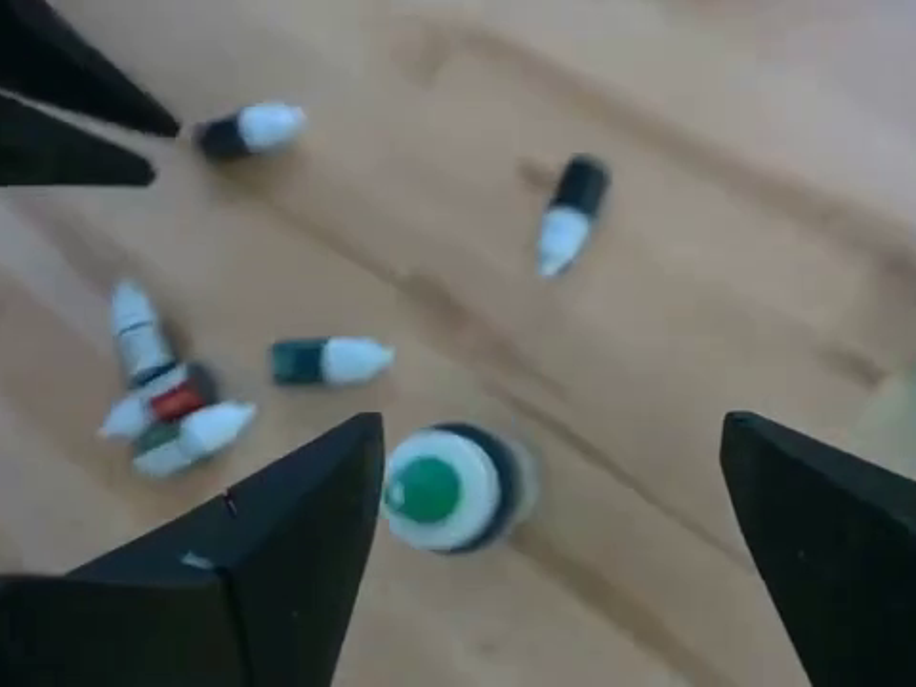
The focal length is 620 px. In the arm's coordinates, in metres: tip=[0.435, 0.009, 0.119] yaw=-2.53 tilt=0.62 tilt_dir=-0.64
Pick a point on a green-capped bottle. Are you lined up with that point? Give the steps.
Green-capped bottle: at (445, 489)
Spot straight below the gripper: (611, 463)
Error right in the image: about -0.031 m
Error up in the image: about -0.008 m
Image right, in the arm's axes = (cos(yaw), sin(yaw)) = (cos(-2.53), sin(-2.53)) = (-0.819, -0.574)
Image up, in the arm's axes = (-sin(yaw), cos(yaw)) = (0.574, -0.819)
Move = error right * image right + error up * image up = -0.031 * (-0.819, -0.574) + (-0.008) * (0.574, -0.819) = (0.021, 0.024) m
Goal = tip + move = (0.435, 0.009) + (0.021, 0.024) = (0.456, 0.033) m
Length of the move = sqrt(0.021^2 + 0.024^2) = 0.032 m
Lined up (within 0.02 m)? 0.032 >= 0.02, so no
